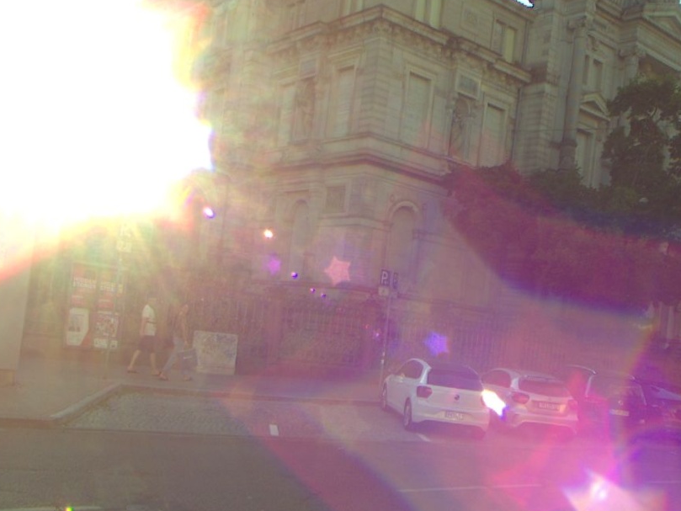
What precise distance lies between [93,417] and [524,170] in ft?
91.8

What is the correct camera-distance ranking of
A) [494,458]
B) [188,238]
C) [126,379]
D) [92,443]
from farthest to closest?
[188,238]
[126,379]
[494,458]
[92,443]

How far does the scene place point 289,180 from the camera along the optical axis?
35.9 metres

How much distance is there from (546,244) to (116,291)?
17.0 metres

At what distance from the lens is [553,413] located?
60.1 ft

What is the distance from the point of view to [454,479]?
10.7 meters

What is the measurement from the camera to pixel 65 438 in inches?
410

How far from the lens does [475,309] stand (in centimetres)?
3595

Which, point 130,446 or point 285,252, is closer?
point 130,446

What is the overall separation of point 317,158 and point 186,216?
8.96 metres

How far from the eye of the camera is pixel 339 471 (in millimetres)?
10150

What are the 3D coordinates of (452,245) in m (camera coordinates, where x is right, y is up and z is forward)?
(4.77, 0.41, 35.38)

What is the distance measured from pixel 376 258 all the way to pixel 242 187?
26.7ft

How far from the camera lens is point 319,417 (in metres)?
16.9

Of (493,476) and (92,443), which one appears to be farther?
(493,476)

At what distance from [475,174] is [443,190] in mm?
2352

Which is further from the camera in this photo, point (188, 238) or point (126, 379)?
point (188, 238)

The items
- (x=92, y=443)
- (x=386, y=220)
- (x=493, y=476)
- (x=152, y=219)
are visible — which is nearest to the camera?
(x=92, y=443)

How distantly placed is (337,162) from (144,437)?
74.3 ft

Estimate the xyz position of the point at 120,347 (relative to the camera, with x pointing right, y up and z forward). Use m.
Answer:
(-5.25, -2.11, 19.82)

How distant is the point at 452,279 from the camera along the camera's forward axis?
3544cm

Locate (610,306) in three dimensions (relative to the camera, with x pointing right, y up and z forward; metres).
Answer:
(9.59, -1.74, 29.31)

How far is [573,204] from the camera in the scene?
30108mm
